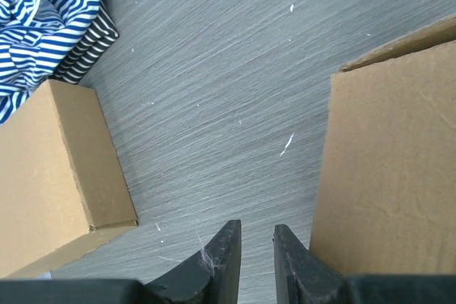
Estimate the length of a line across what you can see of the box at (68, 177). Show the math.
Physical size ≈ 23.6 cm
Opposite edges: (68, 84), (68, 262)
Size in the image = 262 - 84 = 178 px
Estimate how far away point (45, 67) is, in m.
0.363
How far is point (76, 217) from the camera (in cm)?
34.5
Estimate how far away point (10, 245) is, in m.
0.413
